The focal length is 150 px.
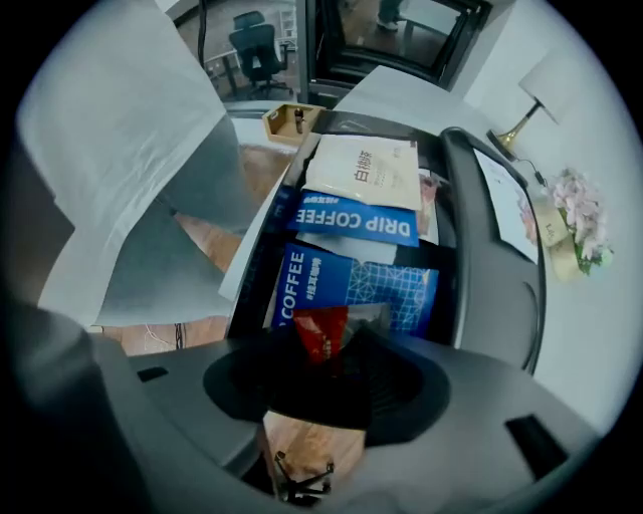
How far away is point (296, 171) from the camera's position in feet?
0.370

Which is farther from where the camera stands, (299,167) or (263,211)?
(263,211)

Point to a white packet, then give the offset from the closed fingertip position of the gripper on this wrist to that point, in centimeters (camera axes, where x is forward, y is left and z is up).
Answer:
(362, 172), offset (1.1, -3.9, 12.3)

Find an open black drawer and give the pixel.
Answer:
[259,264]

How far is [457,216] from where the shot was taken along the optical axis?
82 mm

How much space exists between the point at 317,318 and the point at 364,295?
0.042 m

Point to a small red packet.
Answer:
[322, 330]

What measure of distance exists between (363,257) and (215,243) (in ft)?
3.334

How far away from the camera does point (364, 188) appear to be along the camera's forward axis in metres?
0.112

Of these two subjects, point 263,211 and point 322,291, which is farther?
point 263,211

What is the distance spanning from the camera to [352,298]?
0.111m

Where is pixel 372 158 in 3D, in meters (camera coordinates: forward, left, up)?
(0.122, -0.044, 0.088)

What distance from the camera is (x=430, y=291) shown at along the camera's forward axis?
0.107 metres

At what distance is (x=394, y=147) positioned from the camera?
12.4 centimetres

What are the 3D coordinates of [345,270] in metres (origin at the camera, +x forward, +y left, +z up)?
(0.113, -0.016, -0.012)

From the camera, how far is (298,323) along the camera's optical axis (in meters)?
0.094

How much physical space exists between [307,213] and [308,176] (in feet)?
0.116

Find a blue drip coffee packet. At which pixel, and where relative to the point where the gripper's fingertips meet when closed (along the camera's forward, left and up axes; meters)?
(357, 220), offset (0.004, -0.032, 0.079)

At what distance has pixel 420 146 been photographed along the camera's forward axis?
0.122 meters

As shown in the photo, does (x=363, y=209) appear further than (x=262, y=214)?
No
